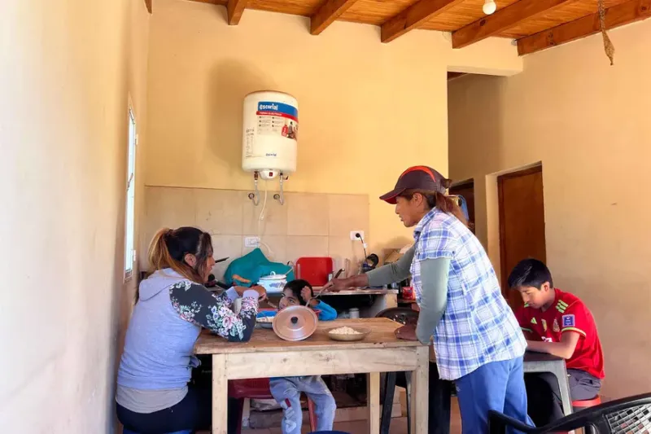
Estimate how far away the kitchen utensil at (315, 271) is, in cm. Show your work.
Endpoints: (294, 271), (332, 271)
Actual size ≈ 29.2 cm
Apparent size = 332 - 294 = 38 px
Focal length ≈ 500 px
Depth = focal length * actual size / apparent size = 500 * 29.2 / 38 = 384.2 cm
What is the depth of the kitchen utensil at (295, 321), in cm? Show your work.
Endpoints: (272, 323), (318, 323)
Actual size ≈ 16.7 cm
Apparent size = 318 - 272 = 46 px
Depth = focal length * actual size / apparent size = 500 * 16.7 / 46 = 181.5 cm
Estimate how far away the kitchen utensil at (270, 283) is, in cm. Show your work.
Endpoints: (257, 282), (287, 282)
Actual size ≈ 20.0 cm
Apparent size = 287 - 257 = 30 px
Depth = focal length * actual size / apparent size = 500 * 20.0 / 30 = 333.3 cm
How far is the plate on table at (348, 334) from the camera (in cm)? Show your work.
Endpoints: (326, 333), (368, 333)
Actual size ≈ 15.0 cm
Apparent size = 368 - 326 = 42 px
Depth = focal length * actual size / apparent size = 500 * 15.0 / 42 = 178.6 cm
